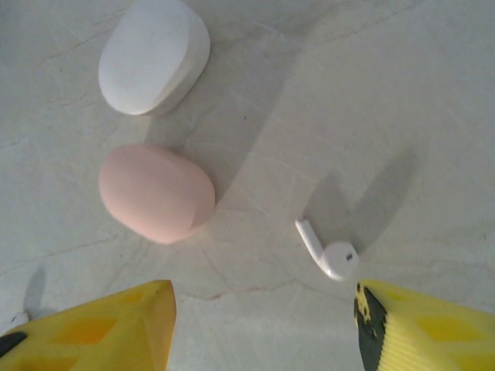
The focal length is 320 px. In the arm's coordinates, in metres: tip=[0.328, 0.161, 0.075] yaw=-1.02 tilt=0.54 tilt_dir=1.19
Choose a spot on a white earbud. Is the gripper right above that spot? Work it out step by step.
White earbud: pixel (338, 260)
Going straight down, the gripper lands at: (307, 246)
Gap right in the image ~ 0.014 m
Gap up in the image ~ -0.004 m
Image right, in the arm's axes = (cos(yaw), sin(yaw)) = (cos(-1.02), sin(-1.02)) = (0.523, -0.852)
Image up, in the arm's axes = (-sin(yaw), cos(yaw)) = (0.852, 0.523)
Move = gap right * image right + gap up * image up = 0.014 * (0.523, -0.852) + (-0.004) * (0.852, 0.523) = (0.004, -0.014) m
Goal = tip + move = (0.328, 0.161) + (0.004, -0.014) = (0.332, 0.147) m
Length of the move = sqrt(0.004**2 + (-0.014)**2) = 0.015 m
Lined up (within 0.02 m)? 0.015 < 0.02, so yes
